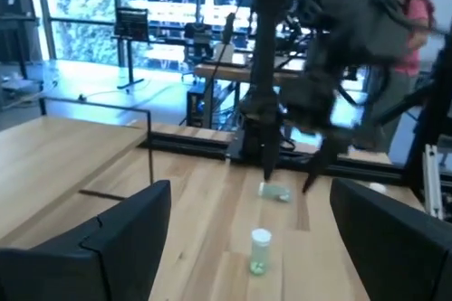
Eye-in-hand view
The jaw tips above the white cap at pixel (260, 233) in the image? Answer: Yes.
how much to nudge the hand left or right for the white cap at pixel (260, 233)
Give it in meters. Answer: About 0.038 metres right, I think.
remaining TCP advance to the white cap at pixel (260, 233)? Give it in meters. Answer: Something like 0.233 metres.
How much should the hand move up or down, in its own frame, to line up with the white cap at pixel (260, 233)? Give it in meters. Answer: Roughly 0.197 metres down.
